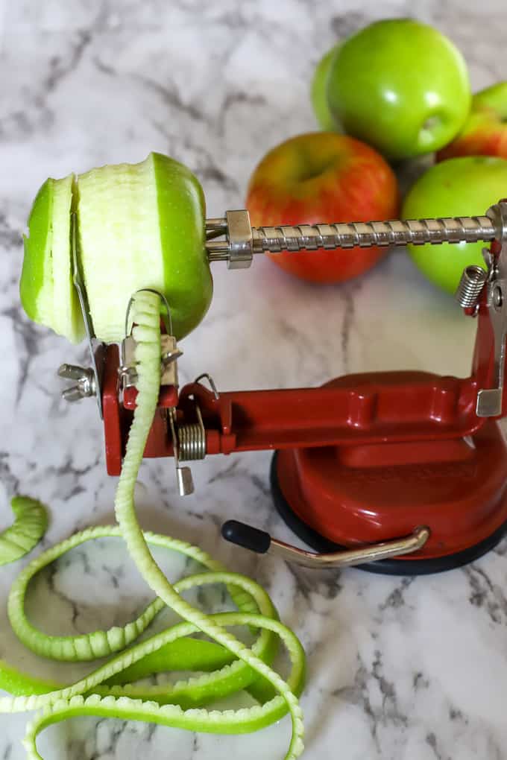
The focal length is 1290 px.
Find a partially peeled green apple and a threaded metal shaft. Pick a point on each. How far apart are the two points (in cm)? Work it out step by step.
Partially peeled green apple: pixel (117, 247), depth ≈ 50.3 cm
Threaded metal shaft: pixel (375, 232), depth ≈ 53.1 cm
Gap in the image plane ≈ 10.3 cm
Depth gap = 53.1 − 50.3 = 2.8 cm
Total distance = √(gap in the image plane² + depth gap²) = √(10.3² + 2.8²) = 10.7 cm
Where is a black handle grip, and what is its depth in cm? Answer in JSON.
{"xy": [246, 536], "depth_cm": 54.5}
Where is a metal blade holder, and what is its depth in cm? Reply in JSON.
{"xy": [165, 379], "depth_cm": 50.7}
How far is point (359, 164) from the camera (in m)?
0.703
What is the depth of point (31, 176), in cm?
79.0
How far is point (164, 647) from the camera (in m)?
0.539
